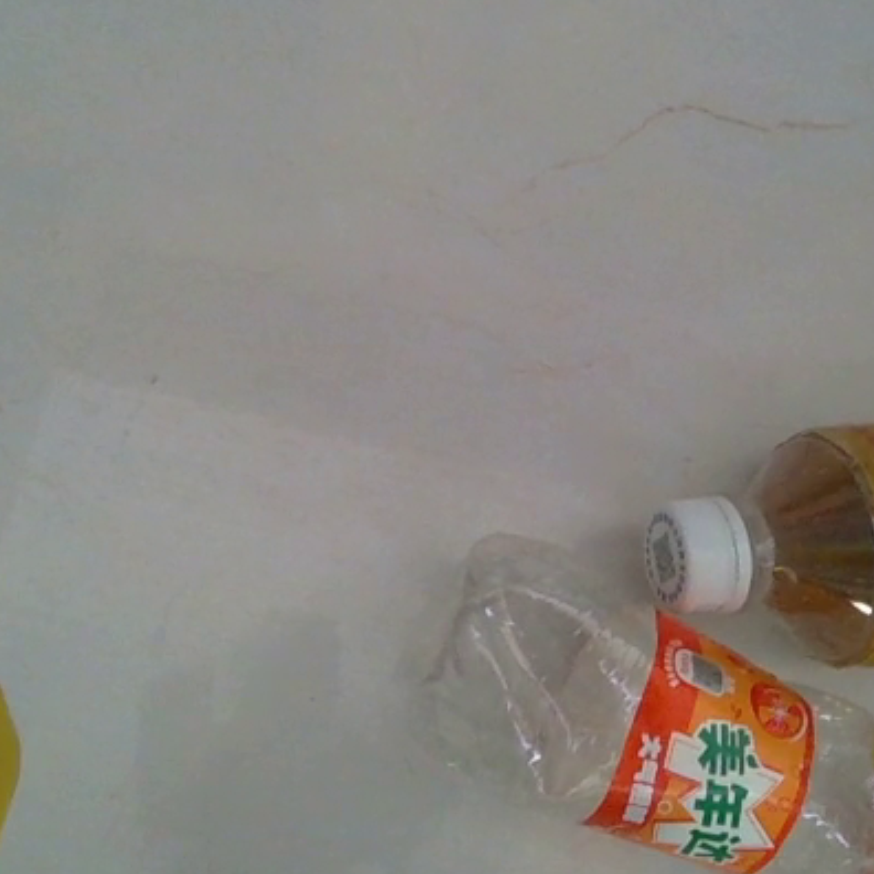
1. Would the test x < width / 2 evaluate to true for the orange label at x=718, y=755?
no
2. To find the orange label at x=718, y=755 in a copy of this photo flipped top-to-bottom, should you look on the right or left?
right
